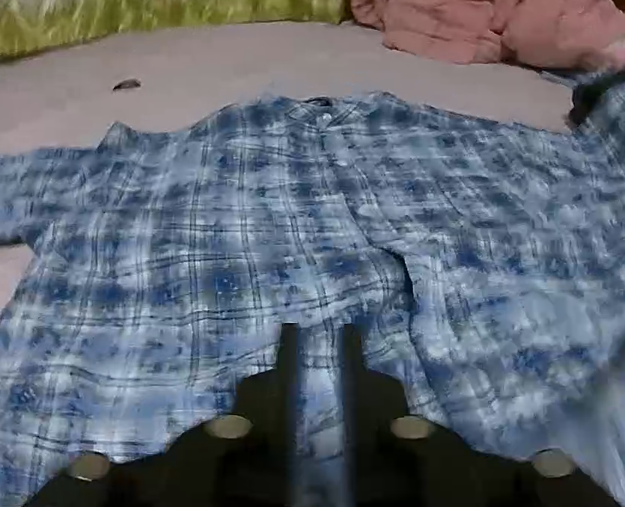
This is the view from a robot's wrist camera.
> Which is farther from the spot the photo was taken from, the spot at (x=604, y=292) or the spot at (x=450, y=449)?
spot at (x=604, y=292)
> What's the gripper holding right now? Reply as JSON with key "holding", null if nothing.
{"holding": null}
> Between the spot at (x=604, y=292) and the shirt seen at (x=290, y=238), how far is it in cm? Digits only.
25.6
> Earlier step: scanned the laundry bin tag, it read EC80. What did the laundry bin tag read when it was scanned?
The laundry bin tag read EC80.
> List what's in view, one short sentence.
A blue and white shirt laid out on a pale surface, pink fabric, a yellow-green item at the back, a small dark object, and the black gripper.
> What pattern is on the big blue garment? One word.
Plaid
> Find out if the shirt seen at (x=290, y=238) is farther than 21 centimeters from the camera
Yes.
